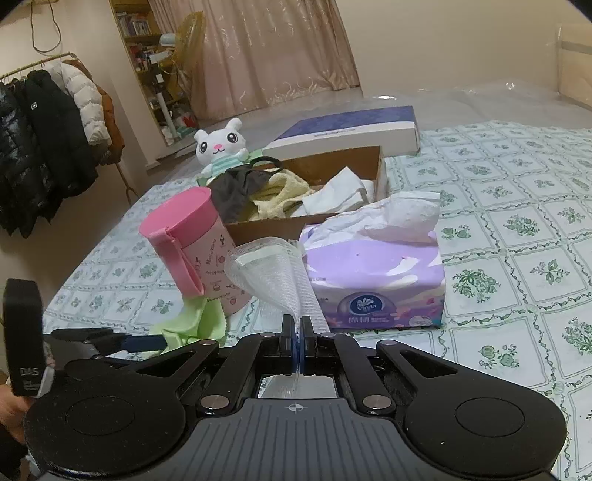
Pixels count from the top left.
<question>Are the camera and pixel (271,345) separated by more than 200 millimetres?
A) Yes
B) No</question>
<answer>B</answer>
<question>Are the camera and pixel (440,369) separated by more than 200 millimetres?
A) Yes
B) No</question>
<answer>B</answer>
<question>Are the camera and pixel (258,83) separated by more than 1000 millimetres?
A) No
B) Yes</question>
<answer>B</answer>
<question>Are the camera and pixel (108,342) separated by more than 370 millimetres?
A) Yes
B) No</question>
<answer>B</answer>
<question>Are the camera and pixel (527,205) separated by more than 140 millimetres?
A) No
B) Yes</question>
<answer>B</answer>
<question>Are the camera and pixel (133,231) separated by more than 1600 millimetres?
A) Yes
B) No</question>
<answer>B</answer>
